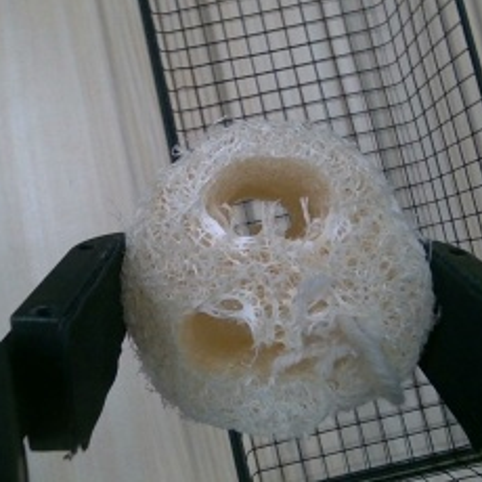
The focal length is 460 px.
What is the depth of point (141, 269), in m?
0.084
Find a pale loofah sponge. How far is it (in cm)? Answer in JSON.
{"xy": [279, 317], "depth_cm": 7.8}
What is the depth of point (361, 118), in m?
0.285
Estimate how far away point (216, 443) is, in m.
0.267
